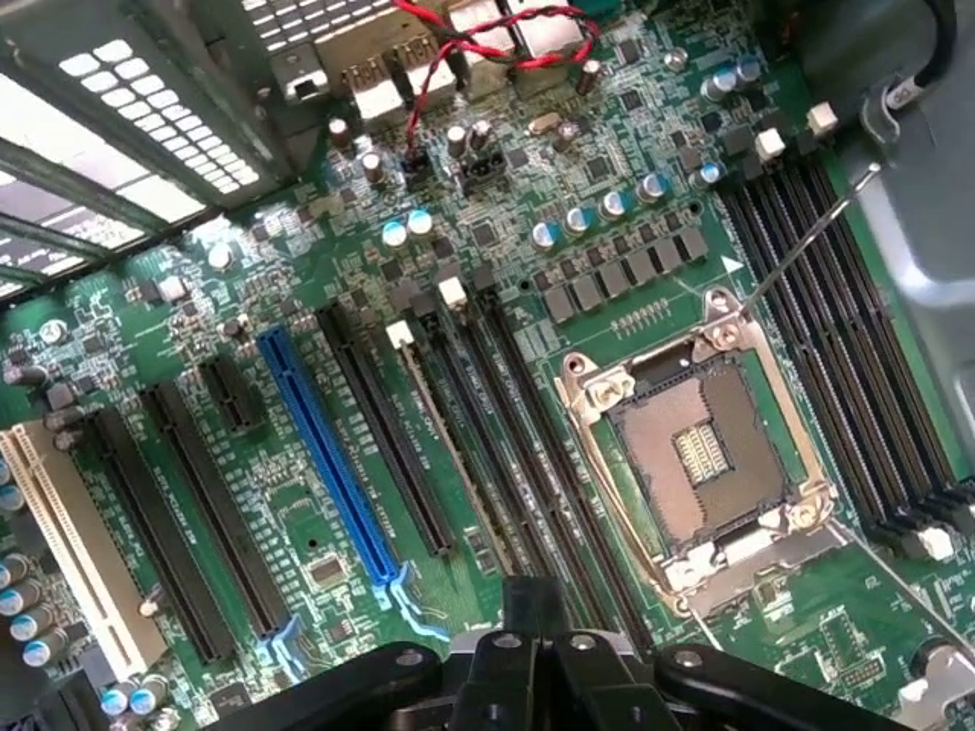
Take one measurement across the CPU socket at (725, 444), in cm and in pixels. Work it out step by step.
Real size ≈ 7.8 cm
Endpoints: (603, 499), (799, 411)
Size in pixels = √((799 - 603)² + (499 - 411)²) = 215 px
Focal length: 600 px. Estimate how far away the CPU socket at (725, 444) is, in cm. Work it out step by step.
Distance from the camera = focal length × real size / size in pixels = 600 × 7.8 / 215 = 21.8 cm
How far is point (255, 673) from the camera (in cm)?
20.2
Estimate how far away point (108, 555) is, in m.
0.19
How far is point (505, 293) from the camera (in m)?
0.21
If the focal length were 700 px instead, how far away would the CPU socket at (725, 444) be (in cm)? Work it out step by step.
Distance from the camera = focal length × real size / size in pixels = 700 × 7.8 / 215 = 25.4 cm
